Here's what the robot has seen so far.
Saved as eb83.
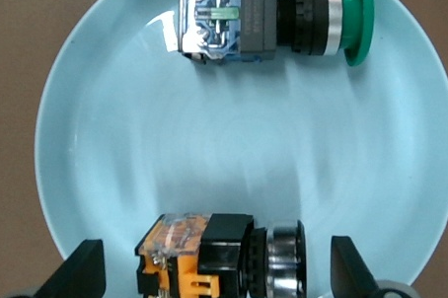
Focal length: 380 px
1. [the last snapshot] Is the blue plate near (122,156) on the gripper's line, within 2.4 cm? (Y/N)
N
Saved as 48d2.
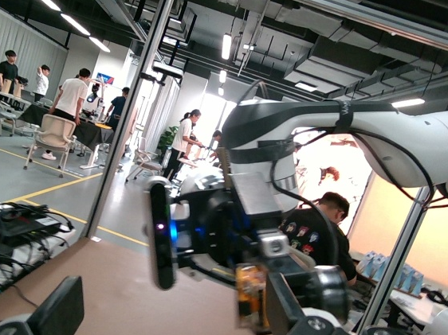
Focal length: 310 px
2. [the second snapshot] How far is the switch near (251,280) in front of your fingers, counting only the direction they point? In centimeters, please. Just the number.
10.8
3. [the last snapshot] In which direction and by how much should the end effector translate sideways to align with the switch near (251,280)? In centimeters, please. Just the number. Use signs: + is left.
-6.0
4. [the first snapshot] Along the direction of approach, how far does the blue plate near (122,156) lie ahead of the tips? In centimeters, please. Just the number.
1.9
